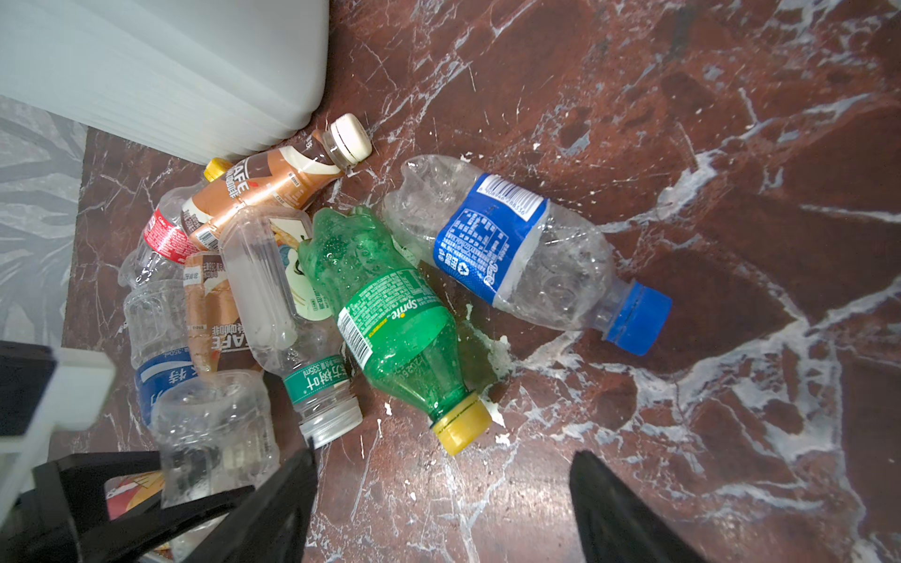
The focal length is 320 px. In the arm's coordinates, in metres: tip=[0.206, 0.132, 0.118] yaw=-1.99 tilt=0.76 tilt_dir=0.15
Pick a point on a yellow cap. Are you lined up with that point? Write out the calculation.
Yellow cap: at (464, 423)
Where the gripper would land if lowered straight down: (520, 399)
Gap right in the image: about -0.019 m
Gap up in the image: about -0.005 m
Image right, in the arm's axes = (cos(yaw), sin(yaw)) = (cos(-1.99), sin(-1.99)) = (-0.407, -0.913)
Image up, in the arm's axes = (-sin(yaw), cos(yaw)) = (0.913, -0.407)
Move = gap right * image right + gap up * image up = -0.019 * (-0.407, -0.913) + (-0.005) * (0.913, -0.407) = (0.003, 0.019) m
Target = tip + move = (0.206, 0.132) + (0.003, 0.019) = (0.209, 0.151) m
Length of the move = sqrt(0.003^2 + 0.019^2) = 0.019 m
Lined up (within 0.02 m)? 0.019 < 0.02, so yes
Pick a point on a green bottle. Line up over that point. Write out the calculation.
Green bottle: at (395, 323)
Where the gripper would land if lowered straight down: (520, 399)
Gap right in the image: about -0.051 m
Gap up in the image: about 0.042 m
Image right, in the arm's axes = (cos(yaw), sin(yaw)) = (cos(-1.99), sin(-1.99)) = (-0.407, -0.913)
Image up, in the arm's axes = (-sin(yaw), cos(yaw)) = (0.913, -0.407)
Move = gap right * image right + gap up * image up = -0.051 * (-0.407, -0.913) + 0.042 * (0.913, -0.407) = (0.059, 0.029) m
Target = tip + move = (0.206, 0.132) + (0.059, 0.029) = (0.265, 0.161) m
Length of the move = sqrt(0.059^2 + 0.029^2) = 0.066 m
Lined up before moving (within 0.02 m)? 0.066 >= 0.02, so no
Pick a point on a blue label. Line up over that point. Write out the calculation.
Blue label: at (483, 235)
Where the gripper would land if lowered straight down: (520, 399)
Gap right in the image: about -0.005 m
Gap up in the image: about 0.084 m
Image right, in the arm's axes = (cos(yaw), sin(yaw)) = (cos(-1.99), sin(-1.99)) = (-0.407, -0.913)
Image up, in the arm's axes = (-sin(yaw), cos(yaw)) = (0.913, -0.407)
Move = gap right * image right + gap up * image up = -0.005 * (-0.407, -0.913) + 0.084 * (0.913, -0.407) = (0.079, -0.030) m
Target = tip + move = (0.206, 0.132) + (0.079, -0.030) = (0.285, 0.102) m
Length of the move = sqrt(0.079^2 + (-0.030)^2) = 0.085 m
Lined up before moving (within 0.02 m)? 0.085 >= 0.02, so no
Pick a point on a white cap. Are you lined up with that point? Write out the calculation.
White cap: at (352, 139)
Where the gripper would land if lowered straight down: (520, 399)
Gap right in the image: about -0.112 m
Gap up in the image: about 0.176 m
Image right, in the arm's axes = (cos(yaw), sin(yaw)) = (cos(-1.99), sin(-1.99)) = (-0.407, -0.913)
Image up, in the arm's axes = (-sin(yaw), cos(yaw)) = (0.913, -0.407)
Move = gap right * image right + gap up * image up = -0.112 * (-0.407, -0.913) + 0.176 * (0.913, -0.407) = (0.206, 0.031) m
Target = tip + move = (0.206, 0.132) + (0.206, 0.031) = (0.412, 0.163) m
Length of the move = sqrt(0.206^2 + 0.031^2) = 0.208 m
Lined up (within 0.02 m)? 0.208 >= 0.02, so no
